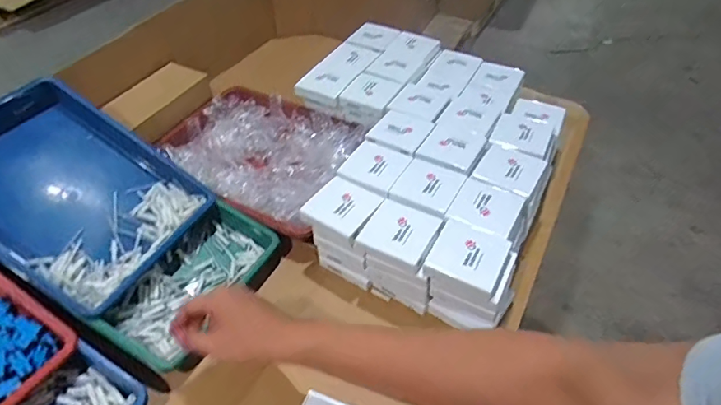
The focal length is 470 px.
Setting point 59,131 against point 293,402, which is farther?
point 59,131

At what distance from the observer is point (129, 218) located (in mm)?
666

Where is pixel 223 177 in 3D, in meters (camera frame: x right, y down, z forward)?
(-0.226, -0.041, 0.776)

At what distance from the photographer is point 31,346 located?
20.91 inches

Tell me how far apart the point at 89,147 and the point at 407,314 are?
52.2 centimetres

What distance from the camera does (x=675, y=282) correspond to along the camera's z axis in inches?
61.76

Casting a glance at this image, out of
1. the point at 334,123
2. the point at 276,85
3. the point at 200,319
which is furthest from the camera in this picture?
the point at 276,85

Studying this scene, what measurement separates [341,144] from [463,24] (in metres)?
1.63

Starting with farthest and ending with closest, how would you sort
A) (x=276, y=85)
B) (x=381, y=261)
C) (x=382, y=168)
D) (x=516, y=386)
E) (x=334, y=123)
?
(x=276, y=85)
(x=334, y=123)
(x=382, y=168)
(x=381, y=261)
(x=516, y=386)

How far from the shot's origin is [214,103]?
88.5 cm

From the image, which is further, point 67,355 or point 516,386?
point 67,355

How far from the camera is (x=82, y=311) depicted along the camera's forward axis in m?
0.56

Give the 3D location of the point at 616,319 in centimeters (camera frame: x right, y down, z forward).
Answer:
(79.6, 36.4, 146.2)

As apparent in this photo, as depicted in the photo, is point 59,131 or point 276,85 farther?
point 276,85

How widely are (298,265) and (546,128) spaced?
443 millimetres

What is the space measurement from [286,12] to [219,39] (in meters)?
0.17

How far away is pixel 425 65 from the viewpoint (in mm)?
859

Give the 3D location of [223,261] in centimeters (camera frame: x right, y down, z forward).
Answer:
(-19.9, 8.6, 68.4)

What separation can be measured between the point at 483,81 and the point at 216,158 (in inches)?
19.84

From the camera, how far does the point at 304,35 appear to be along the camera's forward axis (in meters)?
1.12

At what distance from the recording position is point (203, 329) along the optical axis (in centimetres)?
50.6

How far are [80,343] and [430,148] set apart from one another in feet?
1.72

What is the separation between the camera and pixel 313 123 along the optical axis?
2.815 ft
